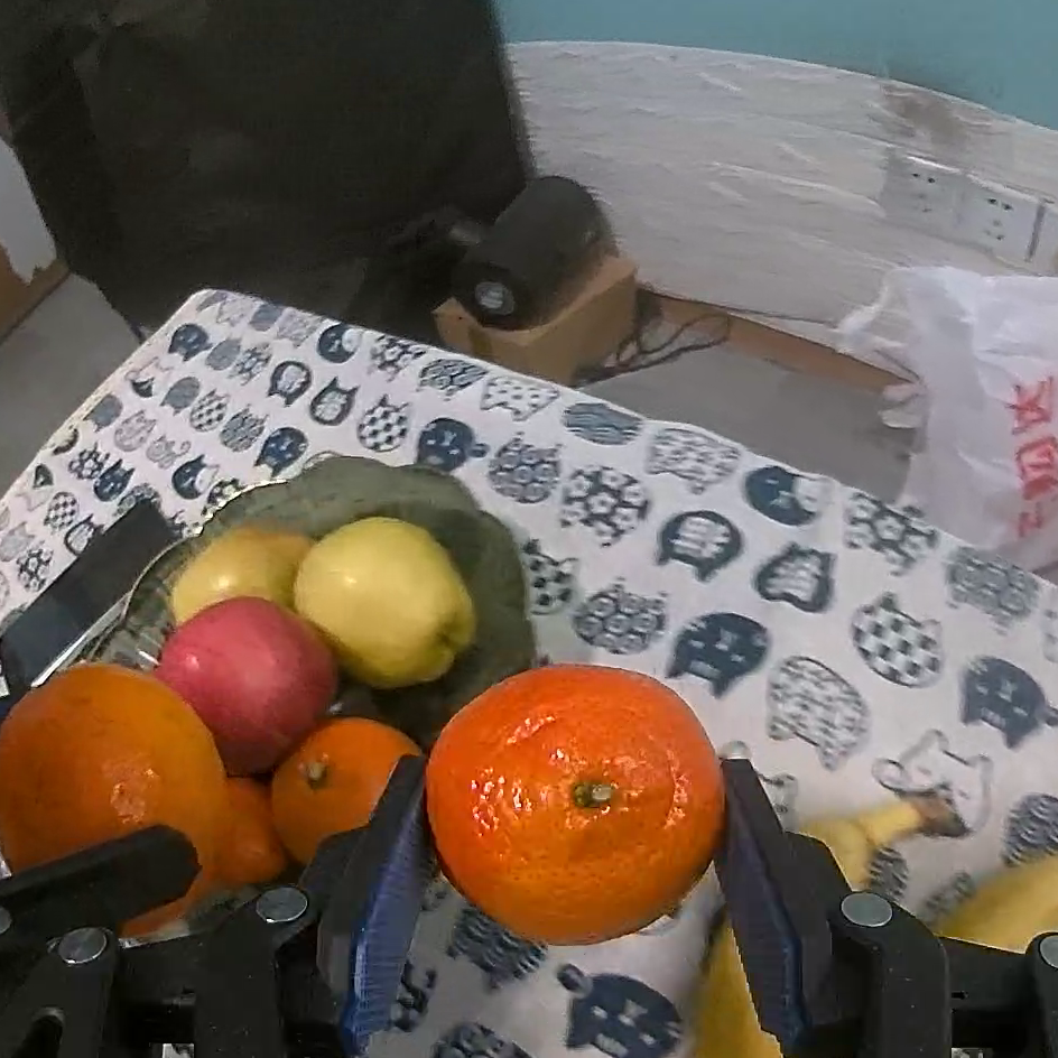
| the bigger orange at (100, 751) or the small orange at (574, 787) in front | The small orange. |
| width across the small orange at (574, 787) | 4.4 centimetres. |
